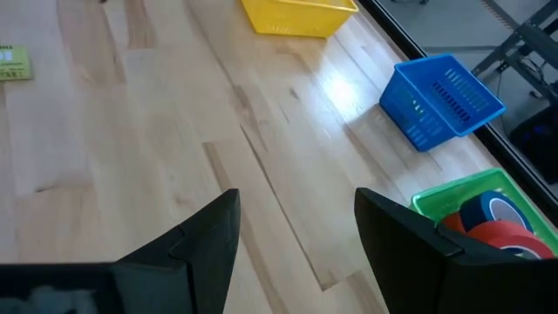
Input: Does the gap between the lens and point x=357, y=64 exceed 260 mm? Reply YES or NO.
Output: YES
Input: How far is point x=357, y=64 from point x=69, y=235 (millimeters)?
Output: 400 mm
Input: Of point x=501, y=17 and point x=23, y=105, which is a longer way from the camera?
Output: Point x=501, y=17
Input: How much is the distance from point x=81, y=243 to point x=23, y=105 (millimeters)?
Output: 124 mm
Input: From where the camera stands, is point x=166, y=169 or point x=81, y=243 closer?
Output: Point x=81, y=243
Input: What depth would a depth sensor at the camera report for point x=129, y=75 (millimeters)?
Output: 270 mm
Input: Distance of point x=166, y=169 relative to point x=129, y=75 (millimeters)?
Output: 109 mm
